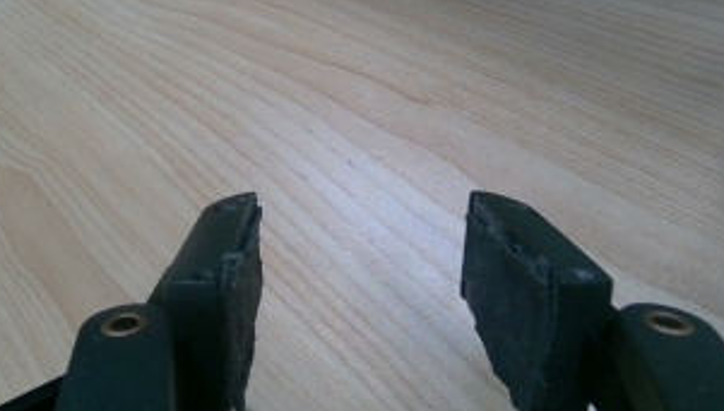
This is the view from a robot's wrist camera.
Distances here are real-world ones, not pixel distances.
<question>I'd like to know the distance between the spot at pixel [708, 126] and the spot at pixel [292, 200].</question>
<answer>~125 mm</answer>
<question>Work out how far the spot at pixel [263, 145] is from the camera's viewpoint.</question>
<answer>~192 mm</answer>
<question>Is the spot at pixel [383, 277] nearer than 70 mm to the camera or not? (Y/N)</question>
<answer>N</answer>
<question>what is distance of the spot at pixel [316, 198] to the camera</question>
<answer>~175 mm</answer>
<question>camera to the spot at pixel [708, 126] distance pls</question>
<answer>~156 mm</answer>
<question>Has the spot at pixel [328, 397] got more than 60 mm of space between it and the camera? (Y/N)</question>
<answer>Y</answer>
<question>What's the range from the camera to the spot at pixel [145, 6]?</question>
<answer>~258 mm</answer>
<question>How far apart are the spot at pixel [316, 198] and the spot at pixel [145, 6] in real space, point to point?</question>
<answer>~161 mm</answer>
